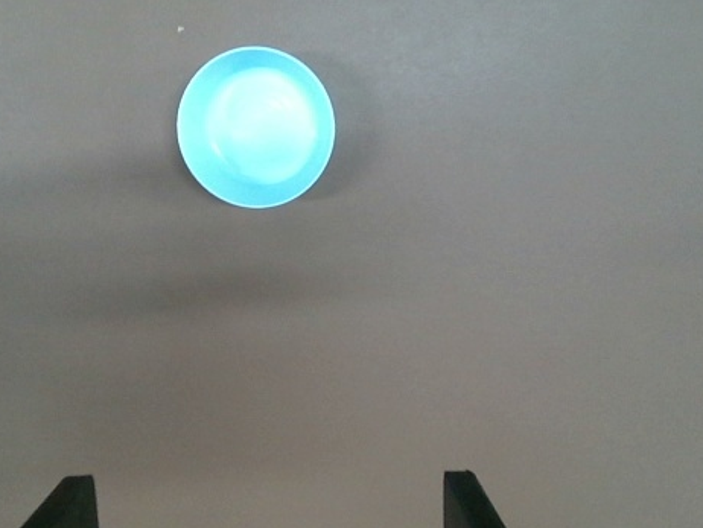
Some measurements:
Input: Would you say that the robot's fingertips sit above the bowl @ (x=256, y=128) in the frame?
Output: no
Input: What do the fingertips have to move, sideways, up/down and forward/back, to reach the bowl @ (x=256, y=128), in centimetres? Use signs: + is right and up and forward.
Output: -3.0, 13.7, 33.8
